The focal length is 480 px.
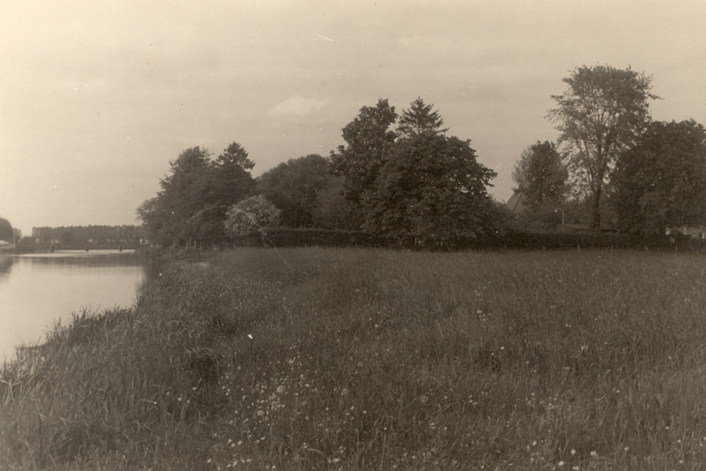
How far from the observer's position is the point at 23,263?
19.8 metres

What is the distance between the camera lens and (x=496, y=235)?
104 feet

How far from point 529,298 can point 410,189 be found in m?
24.2

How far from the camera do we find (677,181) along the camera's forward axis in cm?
3166

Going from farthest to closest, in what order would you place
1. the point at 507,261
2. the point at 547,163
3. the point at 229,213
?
the point at 547,163, the point at 229,213, the point at 507,261

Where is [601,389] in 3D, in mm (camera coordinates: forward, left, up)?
(4457, -2297, -1424)

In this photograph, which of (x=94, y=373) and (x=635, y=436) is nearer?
(x=635, y=436)

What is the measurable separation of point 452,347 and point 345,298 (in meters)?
4.30

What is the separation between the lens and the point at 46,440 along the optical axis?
406cm

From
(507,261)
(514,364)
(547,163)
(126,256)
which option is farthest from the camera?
(547,163)

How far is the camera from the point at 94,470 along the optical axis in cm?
355

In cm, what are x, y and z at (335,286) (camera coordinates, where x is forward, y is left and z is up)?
(1116, 40, -118)

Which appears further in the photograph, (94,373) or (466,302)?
(466,302)

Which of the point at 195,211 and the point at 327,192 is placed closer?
the point at 195,211

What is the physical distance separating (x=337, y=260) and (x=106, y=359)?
37.5ft

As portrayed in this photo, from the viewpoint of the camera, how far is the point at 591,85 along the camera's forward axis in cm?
3350

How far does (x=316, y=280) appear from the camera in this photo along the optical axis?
1259cm

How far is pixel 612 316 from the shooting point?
21.4 feet

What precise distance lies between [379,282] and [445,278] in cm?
149

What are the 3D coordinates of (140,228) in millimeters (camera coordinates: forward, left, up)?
(36281, 15943, 504)

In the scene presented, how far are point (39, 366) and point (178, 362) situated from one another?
189 cm

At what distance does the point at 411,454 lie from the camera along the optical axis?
12.0ft

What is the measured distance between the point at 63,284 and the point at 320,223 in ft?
103
